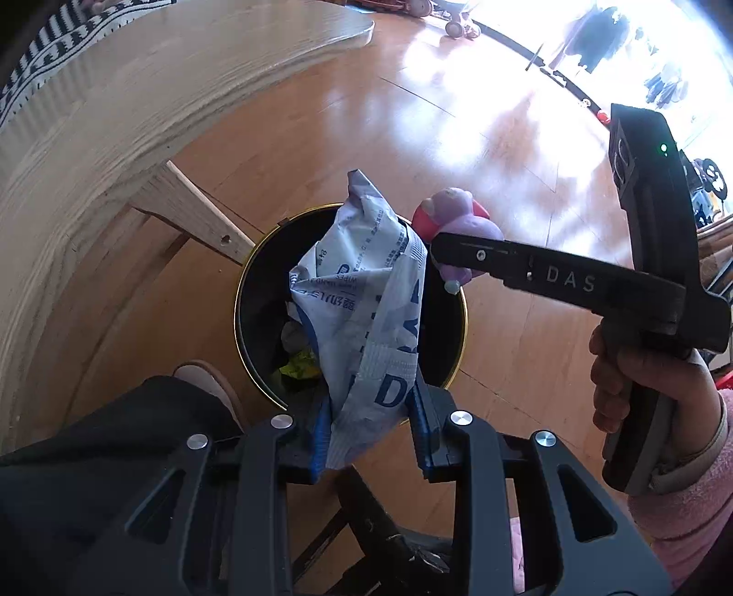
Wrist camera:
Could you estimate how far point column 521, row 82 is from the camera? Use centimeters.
It's roughly 134.9 cm from the lens.
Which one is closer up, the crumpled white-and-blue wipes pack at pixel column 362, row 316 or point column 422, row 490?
The crumpled white-and-blue wipes pack at pixel column 362, row 316 is closer to the camera.
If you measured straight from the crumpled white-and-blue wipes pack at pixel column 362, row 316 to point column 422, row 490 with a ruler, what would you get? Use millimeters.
They're about 570 mm apart.
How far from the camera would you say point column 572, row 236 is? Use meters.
Somewhere near 0.842 m.
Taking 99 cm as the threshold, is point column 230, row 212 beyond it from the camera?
no
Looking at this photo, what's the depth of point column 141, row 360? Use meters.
I'd say 0.426 m.
